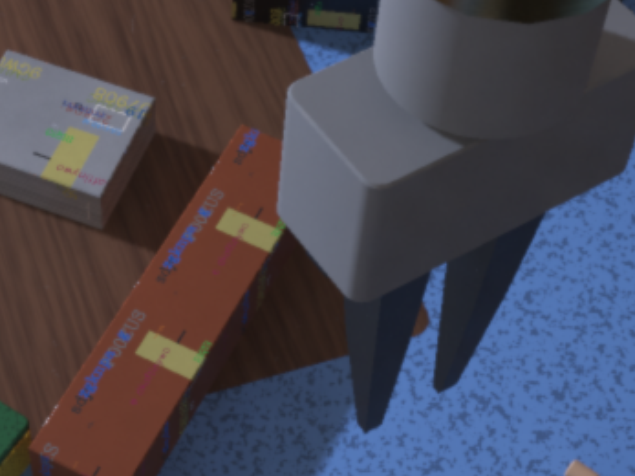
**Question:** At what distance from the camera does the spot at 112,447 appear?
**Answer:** around 755 mm

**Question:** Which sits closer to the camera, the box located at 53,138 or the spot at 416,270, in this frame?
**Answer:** the spot at 416,270

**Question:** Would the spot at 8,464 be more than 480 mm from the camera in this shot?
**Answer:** yes

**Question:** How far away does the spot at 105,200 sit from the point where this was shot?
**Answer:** around 852 mm

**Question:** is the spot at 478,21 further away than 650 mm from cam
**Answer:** no

